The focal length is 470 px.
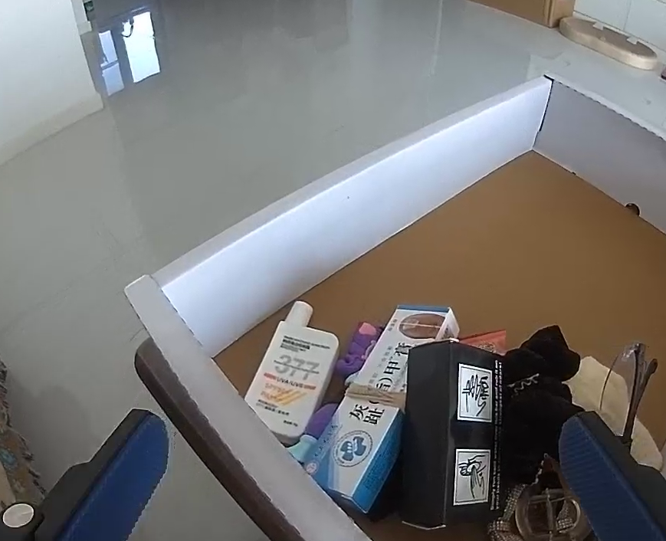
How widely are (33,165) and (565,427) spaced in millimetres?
1816

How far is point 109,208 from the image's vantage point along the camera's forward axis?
1.249 meters

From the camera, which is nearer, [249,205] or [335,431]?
[335,431]

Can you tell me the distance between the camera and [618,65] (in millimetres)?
1983

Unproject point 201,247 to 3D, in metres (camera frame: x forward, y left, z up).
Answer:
(0.280, 0.080, 0.014)

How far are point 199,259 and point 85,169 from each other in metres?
1.387

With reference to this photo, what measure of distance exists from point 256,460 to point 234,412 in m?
0.025

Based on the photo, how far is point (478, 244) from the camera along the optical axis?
1.315 ft

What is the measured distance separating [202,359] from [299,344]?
10.4 centimetres

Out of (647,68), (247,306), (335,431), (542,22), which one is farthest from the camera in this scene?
(542,22)

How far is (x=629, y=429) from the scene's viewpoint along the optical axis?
217 mm

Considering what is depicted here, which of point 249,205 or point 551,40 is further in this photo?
point 551,40

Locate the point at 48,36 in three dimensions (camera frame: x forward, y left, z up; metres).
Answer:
(1.327, 1.035, 0.844)

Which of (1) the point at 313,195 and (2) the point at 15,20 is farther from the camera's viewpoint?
(2) the point at 15,20

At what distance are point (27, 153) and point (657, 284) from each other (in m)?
1.931

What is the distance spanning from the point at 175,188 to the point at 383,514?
4.011ft

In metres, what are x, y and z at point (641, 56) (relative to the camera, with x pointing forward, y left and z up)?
(1.959, -1.645, 1.176)

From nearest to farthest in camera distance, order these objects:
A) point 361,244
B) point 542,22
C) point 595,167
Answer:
point 361,244
point 595,167
point 542,22

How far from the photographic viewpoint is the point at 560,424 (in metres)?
0.218

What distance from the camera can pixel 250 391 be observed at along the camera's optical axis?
29.6 cm

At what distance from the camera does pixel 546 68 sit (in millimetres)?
1892

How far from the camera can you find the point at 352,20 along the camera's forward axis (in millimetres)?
2276

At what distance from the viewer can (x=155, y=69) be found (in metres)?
1.931
